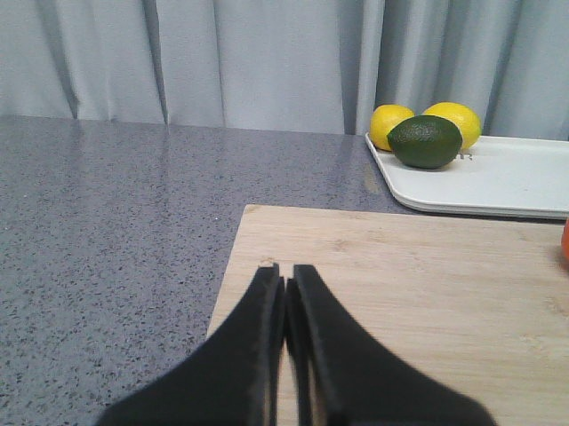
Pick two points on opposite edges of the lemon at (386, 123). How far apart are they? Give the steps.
Real size ≈ 6.1 cm
Edge pixels: (374, 144), (398, 105)
Size in the image = √((398 − 374)² + (144 − 105)²) = 46 px
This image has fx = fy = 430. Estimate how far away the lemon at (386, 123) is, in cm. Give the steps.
Depth = focal length × real size ÷ size in the image = 430 × 6.1 ÷ 46 = 57.0 cm
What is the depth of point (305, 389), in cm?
8.9
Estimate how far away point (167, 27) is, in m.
0.603
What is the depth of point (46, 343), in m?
0.243
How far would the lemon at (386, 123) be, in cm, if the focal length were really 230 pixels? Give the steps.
Depth = focal length × real size ÷ size in the image = 230 × 6.1 ÷ 46 = 30.5 cm
